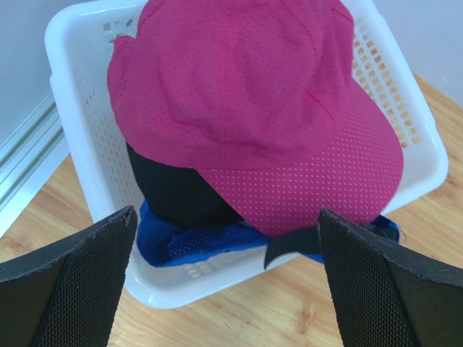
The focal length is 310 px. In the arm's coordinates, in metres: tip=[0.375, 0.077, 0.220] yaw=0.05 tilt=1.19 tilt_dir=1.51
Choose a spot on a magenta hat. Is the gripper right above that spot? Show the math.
Magenta hat: pixel (243, 106)
Where the gripper would land: (190, 240)
Offset right in the image ≈ 0.018 m
Offset up in the image ≈ 0.076 m
Image right, in the arm's axes = (cos(yaw), sin(yaw)) = (cos(0.05), sin(0.05)) = (0.999, 0.050)
Image up, in the arm's axes = (-sin(yaw), cos(yaw)) = (-0.050, 0.999)
Move = offset right × image right + offset up × image up = 0.018 × (0.999, 0.050) + 0.076 × (-0.050, 0.999) = (0.014, 0.077) m
Target = tip + move = (0.375, 0.077) + (0.014, 0.077) = (0.389, 0.154) m
Length of the move = √(0.014² + 0.077²) = 0.078 m
Lined up (within 0.02 m)? 0.078 ≥ 0.02, so no
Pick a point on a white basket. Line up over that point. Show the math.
White basket: pixel (85, 27)
Where the gripper would land: (190, 240)
Offset right in the image ≈ -0.102 m
Offset up in the image ≈ 0.177 m
Image right, in the arm's axes = (cos(yaw), sin(yaw)) = (cos(0.05), sin(0.05)) = (0.999, 0.050)
Image up, in the arm's axes = (-sin(yaw), cos(yaw)) = (-0.050, 0.999)
Move = offset right × image right + offset up × image up = -0.102 × (0.999, 0.050) + 0.177 × (-0.050, 0.999) = (-0.111, 0.172) m
Target = tip + move = (0.375, 0.077) + (-0.111, 0.172) = (0.264, 0.249) m
Length of the move = √((-0.111)² + 0.172²) = 0.205 m
Lined up already (within 0.02 m)? 0.205 ≥ 0.02, so no
